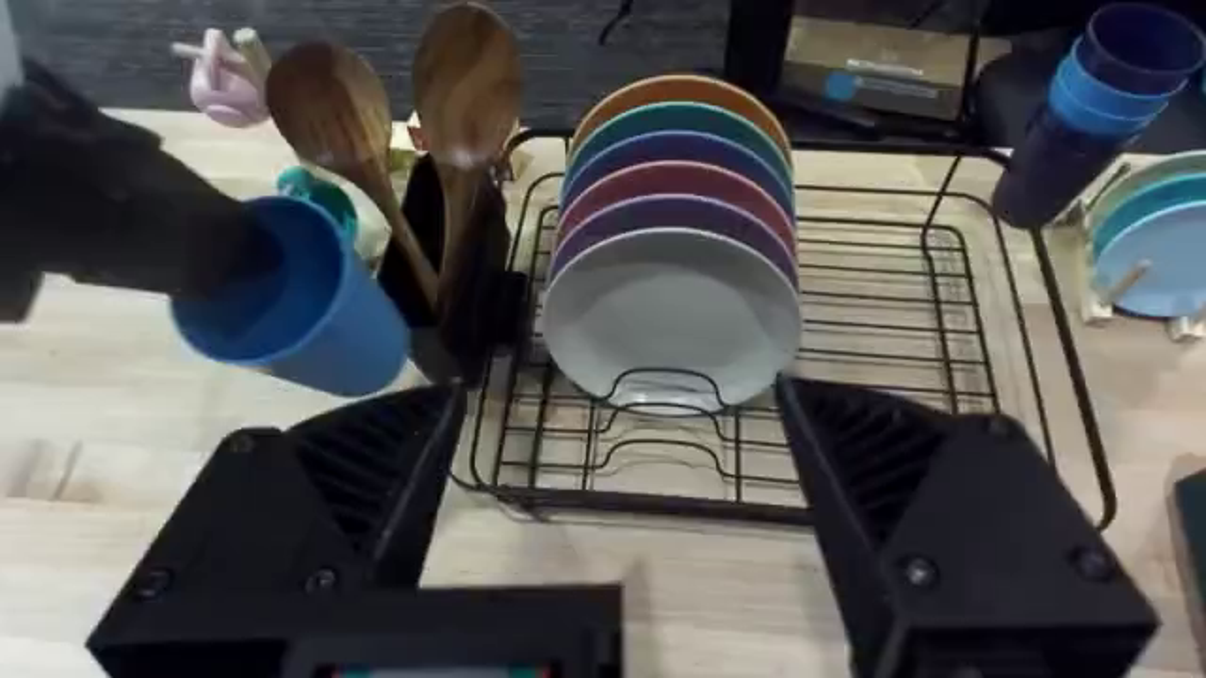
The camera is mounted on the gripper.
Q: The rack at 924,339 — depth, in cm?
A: 56.3 cm
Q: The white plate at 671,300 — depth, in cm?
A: 46.9 cm
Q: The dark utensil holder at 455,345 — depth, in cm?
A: 45.7 cm
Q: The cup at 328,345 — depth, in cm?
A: 28.5 cm
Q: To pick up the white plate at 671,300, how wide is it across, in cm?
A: 17.2 cm
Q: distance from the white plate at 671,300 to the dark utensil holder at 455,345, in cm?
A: 14.8 cm
